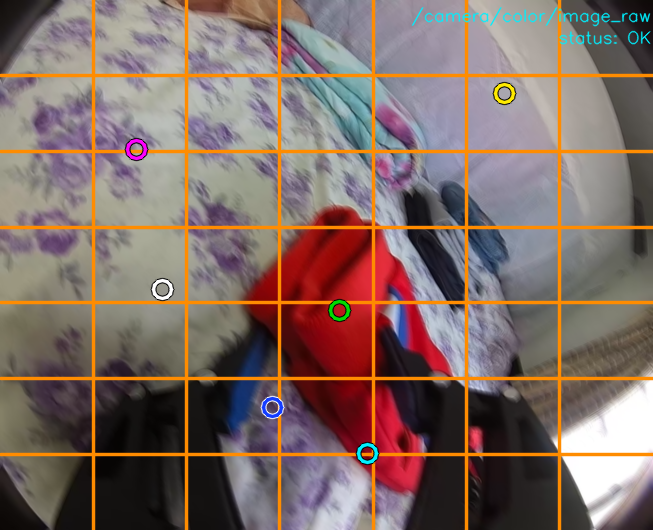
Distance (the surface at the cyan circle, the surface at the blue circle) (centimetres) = 5.7
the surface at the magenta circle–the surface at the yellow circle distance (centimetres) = 99.6
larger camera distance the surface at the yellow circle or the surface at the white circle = surface at the yellow circle
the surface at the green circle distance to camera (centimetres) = 10.0
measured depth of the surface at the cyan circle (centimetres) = 10.3
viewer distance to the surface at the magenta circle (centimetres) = 9.2
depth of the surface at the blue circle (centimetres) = 9.8
